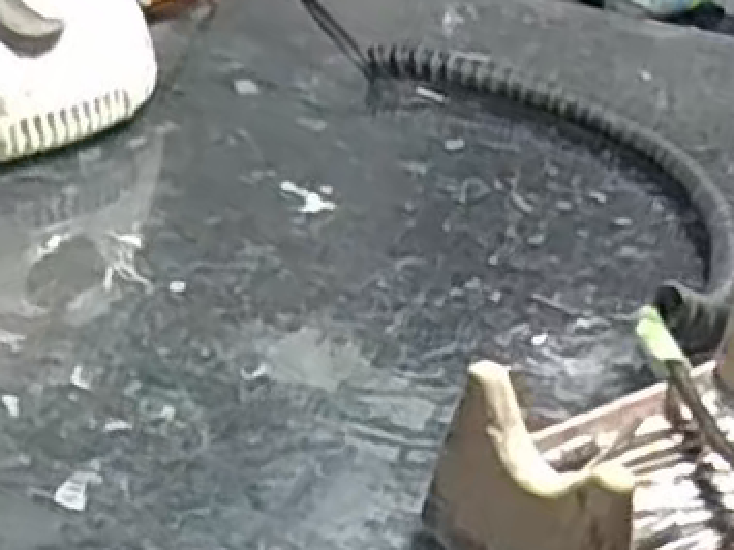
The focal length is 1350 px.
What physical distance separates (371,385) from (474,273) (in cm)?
6.5

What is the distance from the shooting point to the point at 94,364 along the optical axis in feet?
1.171

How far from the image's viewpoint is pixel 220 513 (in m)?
0.308

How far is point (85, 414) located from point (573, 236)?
0.165 metres

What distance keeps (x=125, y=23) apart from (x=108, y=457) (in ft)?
0.674

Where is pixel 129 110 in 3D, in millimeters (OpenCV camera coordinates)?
(-81, -55, 471)

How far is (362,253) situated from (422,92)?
12.1 cm

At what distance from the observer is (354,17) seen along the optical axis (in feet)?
1.988

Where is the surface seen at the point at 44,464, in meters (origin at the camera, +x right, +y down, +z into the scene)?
(-0.076, 0.045, 0.323)

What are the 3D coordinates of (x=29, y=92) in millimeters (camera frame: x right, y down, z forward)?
(-108, -58, 445)

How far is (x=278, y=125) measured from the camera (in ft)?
1.594

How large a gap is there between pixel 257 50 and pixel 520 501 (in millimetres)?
322

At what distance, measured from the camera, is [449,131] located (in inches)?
19.17

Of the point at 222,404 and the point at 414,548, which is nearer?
the point at 414,548

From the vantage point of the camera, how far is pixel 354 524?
30.5 cm

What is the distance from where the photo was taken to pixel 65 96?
0.453 m

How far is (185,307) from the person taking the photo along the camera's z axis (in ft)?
1.252

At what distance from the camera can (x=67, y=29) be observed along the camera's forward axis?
0.454 meters

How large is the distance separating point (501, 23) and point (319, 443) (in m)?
0.303
